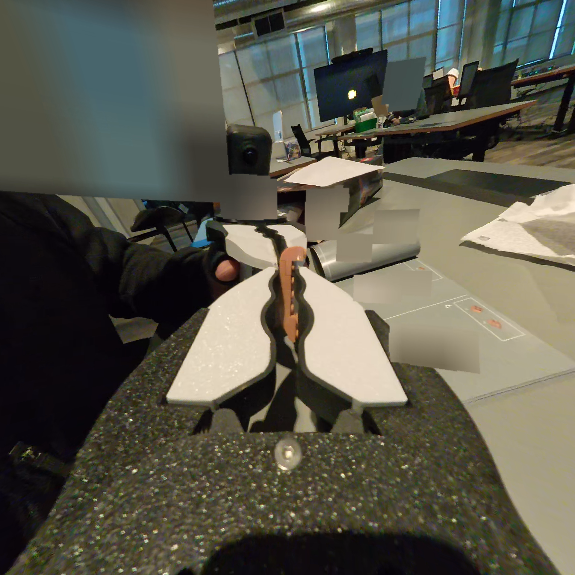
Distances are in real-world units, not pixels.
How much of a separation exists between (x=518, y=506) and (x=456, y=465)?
130 mm

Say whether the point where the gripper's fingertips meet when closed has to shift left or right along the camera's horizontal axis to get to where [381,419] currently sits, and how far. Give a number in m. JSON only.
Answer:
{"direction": "right", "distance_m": 0.023}

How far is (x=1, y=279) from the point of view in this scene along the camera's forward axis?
18.3cm

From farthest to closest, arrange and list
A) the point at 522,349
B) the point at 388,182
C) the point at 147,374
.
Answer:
the point at 388,182
the point at 522,349
the point at 147,374

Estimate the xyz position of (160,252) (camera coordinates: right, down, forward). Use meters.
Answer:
(-0.191, -0.052, 0.363)

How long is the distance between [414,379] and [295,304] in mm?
69

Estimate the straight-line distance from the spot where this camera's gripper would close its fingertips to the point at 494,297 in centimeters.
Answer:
22.4

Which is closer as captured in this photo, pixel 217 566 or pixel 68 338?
pixel 217 566

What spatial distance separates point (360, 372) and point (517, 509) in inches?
5.42

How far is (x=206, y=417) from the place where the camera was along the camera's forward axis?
61 millimetres

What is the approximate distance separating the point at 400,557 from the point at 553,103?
7559 mm

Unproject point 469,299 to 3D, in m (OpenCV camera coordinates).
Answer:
(0.181, 0.012, 0.240)

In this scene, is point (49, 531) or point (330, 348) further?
point (330, 348)

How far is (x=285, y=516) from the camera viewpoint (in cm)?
4.2

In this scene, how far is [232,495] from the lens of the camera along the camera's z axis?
4.4cm

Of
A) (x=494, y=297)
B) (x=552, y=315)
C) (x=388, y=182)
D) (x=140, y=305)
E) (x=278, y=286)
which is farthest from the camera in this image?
(x=388, y=182)

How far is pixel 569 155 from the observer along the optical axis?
2637 millimetres

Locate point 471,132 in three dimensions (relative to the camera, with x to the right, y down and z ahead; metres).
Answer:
(1.711, -1.438, 2.243)

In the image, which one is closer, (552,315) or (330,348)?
(330,348)

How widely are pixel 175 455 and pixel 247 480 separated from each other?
15 millimetres

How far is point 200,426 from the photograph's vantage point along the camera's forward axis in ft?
0.193

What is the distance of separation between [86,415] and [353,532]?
258 mm

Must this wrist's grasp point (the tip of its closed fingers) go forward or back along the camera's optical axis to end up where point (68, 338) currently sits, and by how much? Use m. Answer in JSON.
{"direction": "forward", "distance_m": 0.074}

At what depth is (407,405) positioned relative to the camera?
0.063 meters

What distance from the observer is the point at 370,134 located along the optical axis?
115.57 inches

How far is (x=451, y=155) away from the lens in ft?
7.890

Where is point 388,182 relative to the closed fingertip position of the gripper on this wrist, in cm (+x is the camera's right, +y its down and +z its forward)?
(27.2, -27.1, 50.3)
